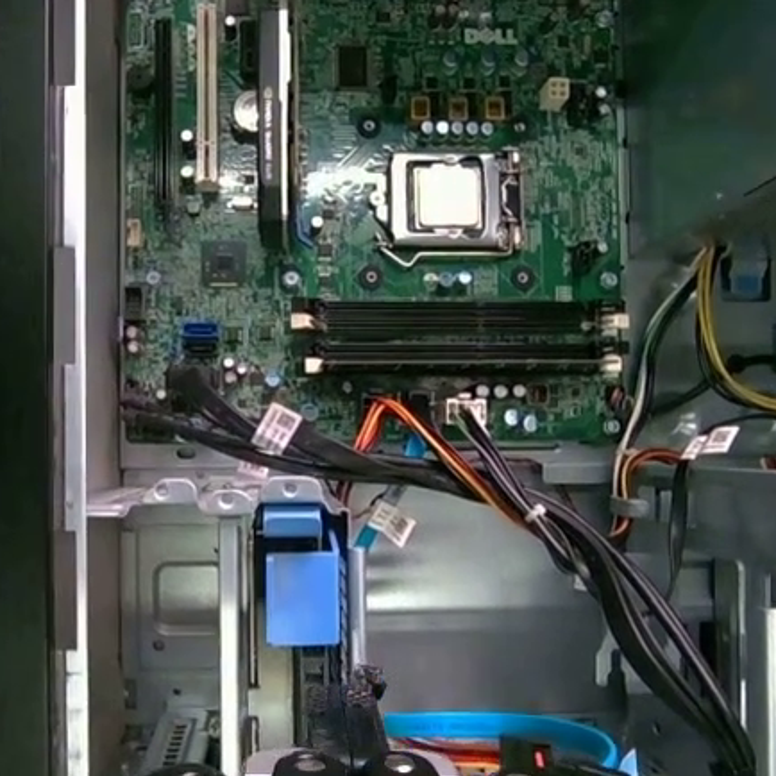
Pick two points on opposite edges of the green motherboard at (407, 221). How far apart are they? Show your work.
Physical size ≈ 24.3 cm
Edge pixels: (126, 221), (621, 221)
Apparent size = 621 − 126 = 495 px
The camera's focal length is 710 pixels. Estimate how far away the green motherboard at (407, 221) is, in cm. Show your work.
Distance = focal length × physical size / apparent size = 710 × 24.3 / 495 = 34.9 cm
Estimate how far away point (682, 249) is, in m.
0.34
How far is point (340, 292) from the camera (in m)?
0.34
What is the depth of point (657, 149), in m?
0.33
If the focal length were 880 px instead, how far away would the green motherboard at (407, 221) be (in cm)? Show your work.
Distance = focal length × physical size / apparent size = 880 × 24.3 / 495 = 43.2 cm
